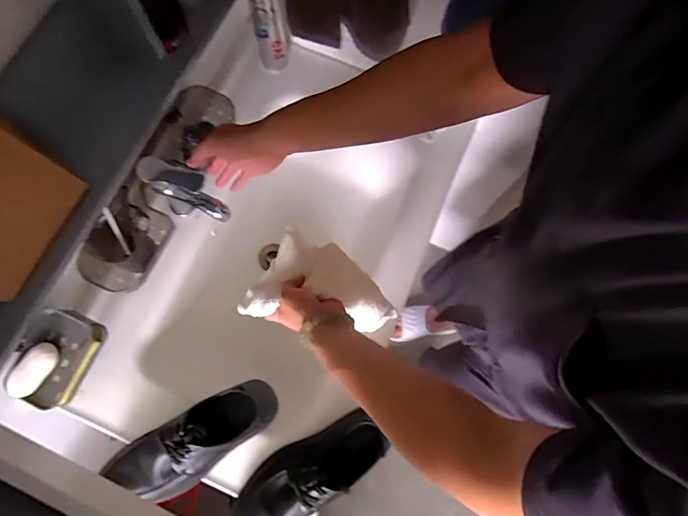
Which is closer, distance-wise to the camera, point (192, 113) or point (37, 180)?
point (37, 180)

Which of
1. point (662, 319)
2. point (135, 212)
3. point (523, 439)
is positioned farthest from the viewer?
point (135, 212)

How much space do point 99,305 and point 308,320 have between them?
40.4 cm

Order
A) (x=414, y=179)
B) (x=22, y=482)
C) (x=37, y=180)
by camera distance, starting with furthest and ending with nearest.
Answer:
(x=414, y=179), (x=37, y=180), (x=22, y=482)

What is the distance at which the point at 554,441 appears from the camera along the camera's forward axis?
0.29 metres

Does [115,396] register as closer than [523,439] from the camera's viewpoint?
No

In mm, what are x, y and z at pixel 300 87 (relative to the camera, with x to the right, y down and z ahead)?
(-92, -355, 888)

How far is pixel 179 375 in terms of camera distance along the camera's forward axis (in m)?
0.76

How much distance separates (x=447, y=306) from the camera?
752mm

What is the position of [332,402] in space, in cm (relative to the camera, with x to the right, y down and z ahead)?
(-2.0, 24.0, 71.1)

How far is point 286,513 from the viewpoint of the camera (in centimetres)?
61.9

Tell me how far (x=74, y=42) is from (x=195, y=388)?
553 mm

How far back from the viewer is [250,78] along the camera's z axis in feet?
2.80

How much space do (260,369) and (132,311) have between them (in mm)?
256

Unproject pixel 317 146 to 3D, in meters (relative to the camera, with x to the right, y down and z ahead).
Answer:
(-0.033, -0.140, 0.538)

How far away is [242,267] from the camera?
2.858 feet

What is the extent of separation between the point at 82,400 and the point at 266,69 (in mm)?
680

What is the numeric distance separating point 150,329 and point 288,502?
0.37 metres

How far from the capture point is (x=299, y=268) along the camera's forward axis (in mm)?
619

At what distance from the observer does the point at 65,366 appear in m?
0.64

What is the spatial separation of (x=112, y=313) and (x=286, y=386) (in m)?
0.34

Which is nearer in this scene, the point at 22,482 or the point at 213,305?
the point at 22,482

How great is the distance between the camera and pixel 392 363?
490 mm
